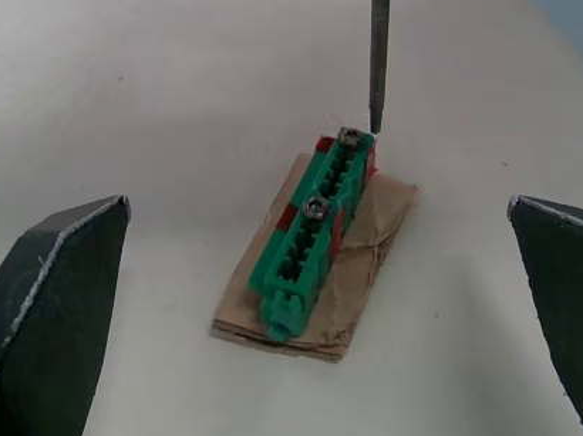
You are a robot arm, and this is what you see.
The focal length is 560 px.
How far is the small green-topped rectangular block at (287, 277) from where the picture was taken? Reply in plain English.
The distance between the lens and the small green-topped rectangular block at (287, 277) is 11 cm.

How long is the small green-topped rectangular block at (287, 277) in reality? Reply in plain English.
Judging from the image, the small green-topped rectangular block at (287, 277) is about 5 cm long.

